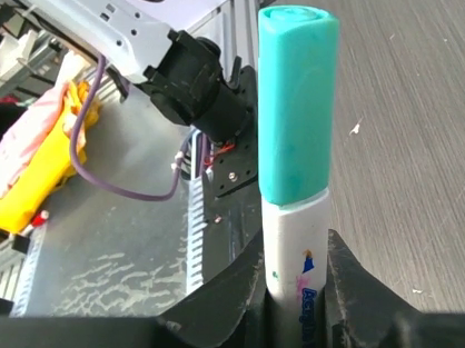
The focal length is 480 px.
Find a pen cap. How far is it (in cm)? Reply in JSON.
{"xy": [296, 28], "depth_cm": 6.5}
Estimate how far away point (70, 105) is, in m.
0.831
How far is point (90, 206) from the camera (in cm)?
75.1
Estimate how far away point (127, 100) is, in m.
0.863
